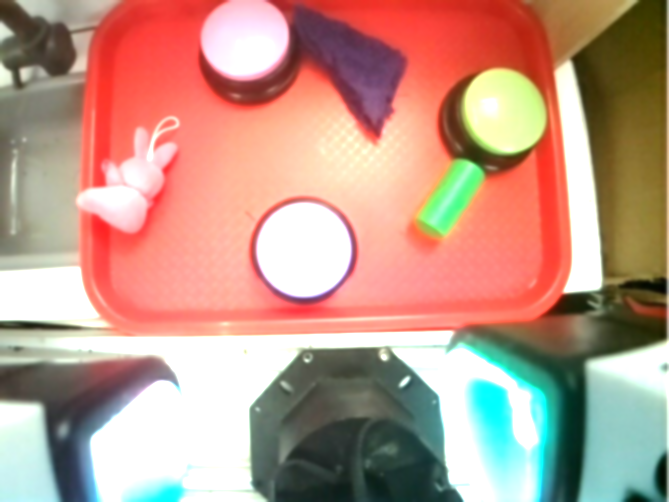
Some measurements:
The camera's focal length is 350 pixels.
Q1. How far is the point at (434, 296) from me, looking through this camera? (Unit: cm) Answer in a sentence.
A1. Relative to the camera, the point at (434, 296) sits at a depth of 31.7 cm.

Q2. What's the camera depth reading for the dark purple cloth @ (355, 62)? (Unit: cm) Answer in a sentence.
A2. The z-distance from the camera to the dark purple cloth @ (355, 62) is 31.5 cm.

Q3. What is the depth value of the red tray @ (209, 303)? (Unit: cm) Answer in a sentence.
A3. From the viewpoint of this photo, the red tray @ (209, 303) is 31.9 cm away.

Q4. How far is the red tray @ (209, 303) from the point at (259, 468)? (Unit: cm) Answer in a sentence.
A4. The distance of the red tray @ (209, 303) from the point at (259, 468) is about 14.9 cm.

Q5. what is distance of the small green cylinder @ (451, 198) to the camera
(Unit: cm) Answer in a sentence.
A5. The range from the camera to the small green cylinder @ (451, 198) is 29.5 cm.

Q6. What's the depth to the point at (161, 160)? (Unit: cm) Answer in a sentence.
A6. The z-distance from the camera to the point at (161, 160) is 31.8 cm.

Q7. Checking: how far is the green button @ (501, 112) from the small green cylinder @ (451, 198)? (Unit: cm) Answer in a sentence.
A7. The distance separating the green button @ (501, 112) and the small green cylinder @ (451, 198) is roughly 8.4 cm.

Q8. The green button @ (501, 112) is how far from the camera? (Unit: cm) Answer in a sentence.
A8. The camera is separated from the green button @ (501, 112) by 28.5 cm.

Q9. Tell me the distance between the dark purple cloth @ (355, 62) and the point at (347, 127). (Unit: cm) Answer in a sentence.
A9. From the dark purple cloth @ (355, 62) to the point at (347, 127) it is 5.9 cm.

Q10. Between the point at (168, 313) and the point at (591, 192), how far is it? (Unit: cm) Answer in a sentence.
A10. Between the point at (591, 192) and the point at (168, 313), the distance is 42.5 cm.

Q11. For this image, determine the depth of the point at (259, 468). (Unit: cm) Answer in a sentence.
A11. Relative to the camera, the point at (259, 468) sits at a depth of 28.5 cm.

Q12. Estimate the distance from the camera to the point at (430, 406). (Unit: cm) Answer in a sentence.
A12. The camera is separated from the point at (430, 406) by 28.8 cm.

